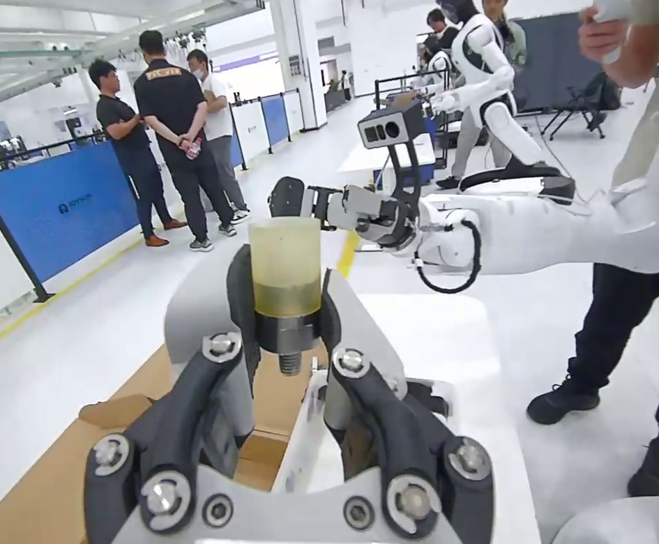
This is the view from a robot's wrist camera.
Estimate how far from the lens the spot at pixel 614,465 is.
~3.4 ft.
Estimate, in the real 3D scene, the distance from the spot at pixel 154,482 to the spot at pixel 200,209.
~9.6 ft.
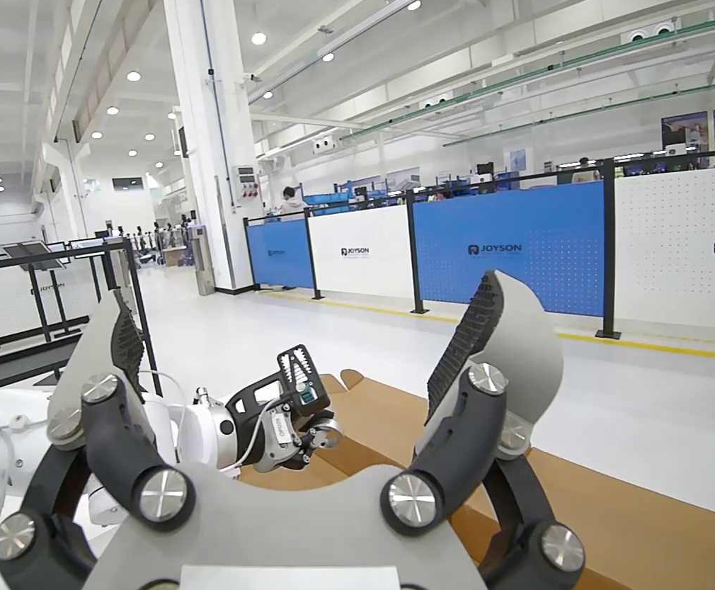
Estimate how far from the lens the spot at pixel 578,20 is.
~13.3 ft.
Estimate, in the real 3D scene, the distance from the spot at pixel 83,151 to the spot at pixel 578,20.
~23.1 ft.
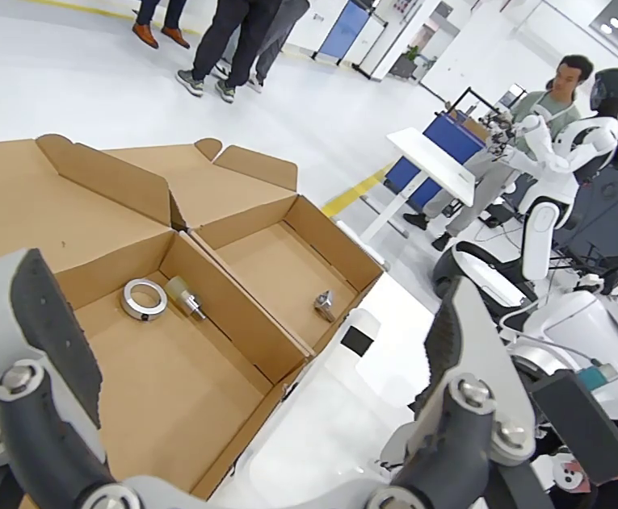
Estimate how far from the lens the spot at pixel 84,311 is.
~1.2 ft.
Estimate, in the real 3D scene, the distance from the spot at pixel 385,407 to the spot at pixel 473,425.
~1.6 ft.
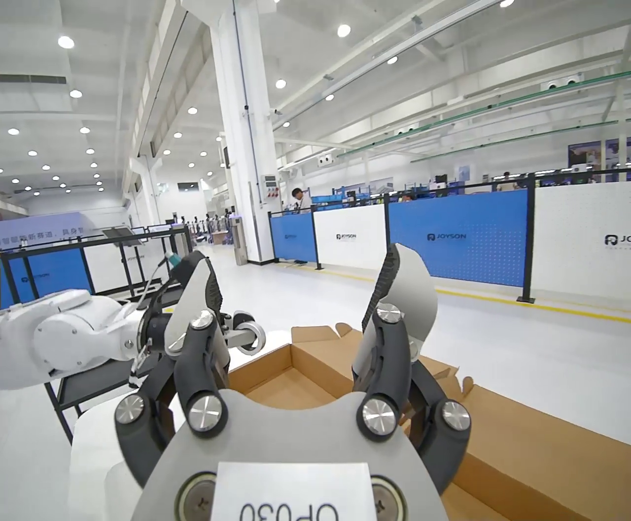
Estimate how far from the lens the spot at pixel 521,36 is.
~10.4 ft.
Estimate, in the real 3D scene, the distance from the spot at pixel 521,36 to the spot at pixel 129,123.
~24.3 ft.
